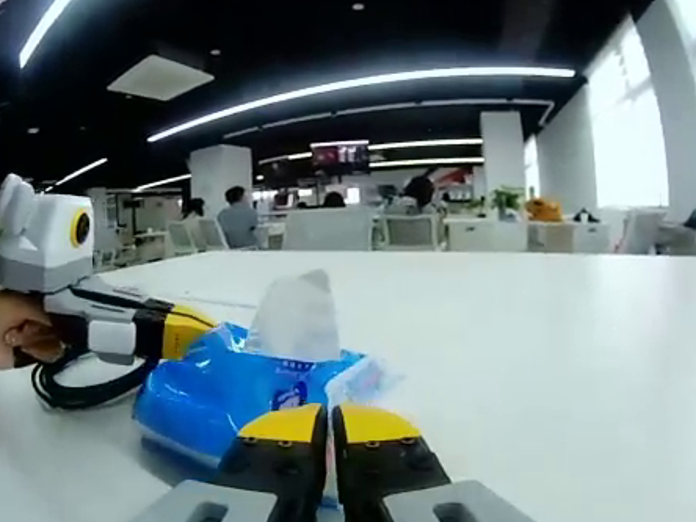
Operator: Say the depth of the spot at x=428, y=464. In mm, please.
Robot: 71 mm
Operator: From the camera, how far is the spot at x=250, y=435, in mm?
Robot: 85 mm
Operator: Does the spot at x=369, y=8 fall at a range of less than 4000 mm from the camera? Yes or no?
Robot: yes
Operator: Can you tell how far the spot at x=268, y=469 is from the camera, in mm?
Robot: 70 mm
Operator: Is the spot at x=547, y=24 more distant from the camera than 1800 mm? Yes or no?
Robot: yes
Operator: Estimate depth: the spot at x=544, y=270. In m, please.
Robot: 0.614 m
